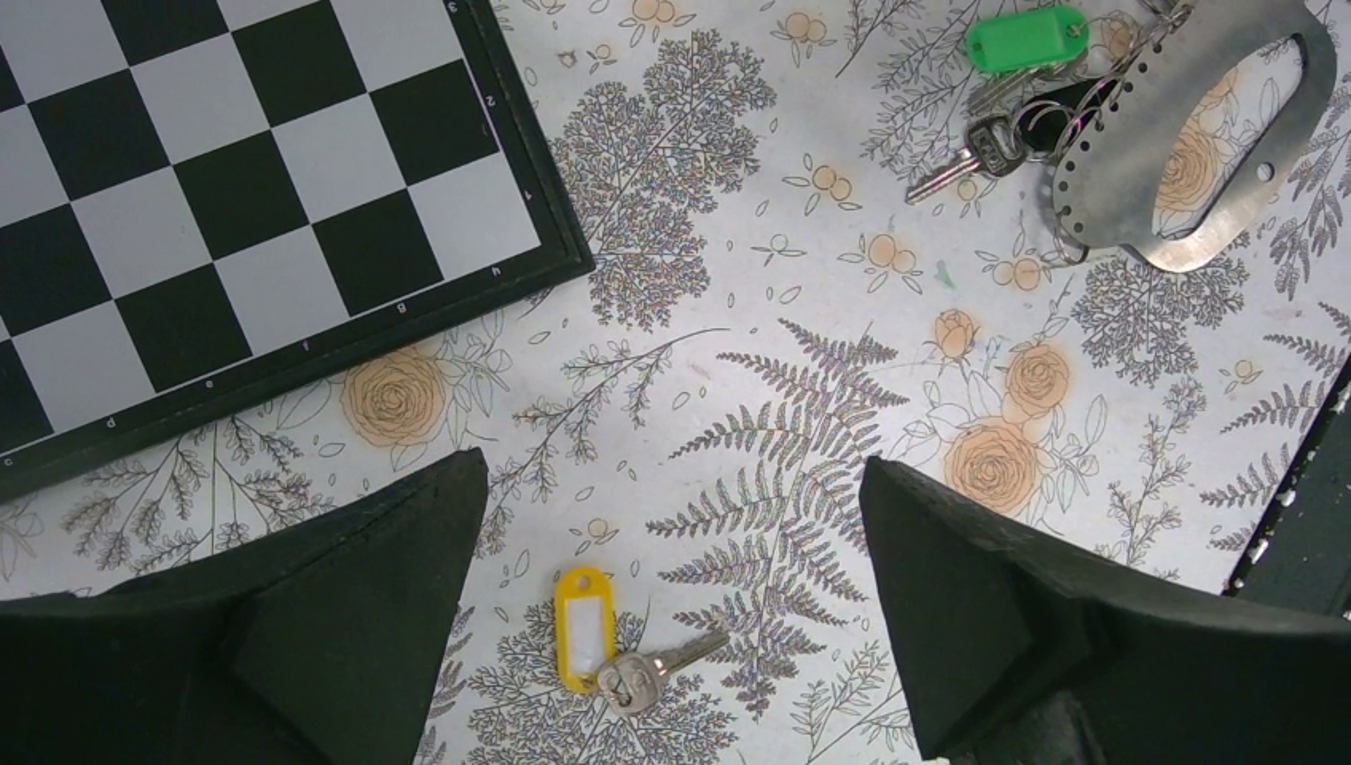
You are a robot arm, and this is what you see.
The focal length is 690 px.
> Direction check: does moving the yellow-tagged key to the checkerboard at (241, 209) mean going left or right in the image? Return JSON.
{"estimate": "left"}
> From the yellow-tagged key, which vertical direction in the image leads to the checkerboard at (241, 209)? Say up or down. Return JSON.
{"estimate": "up"}
> Is the yellow-tagged key over 0.0096 m across? Return JSON.
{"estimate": true}
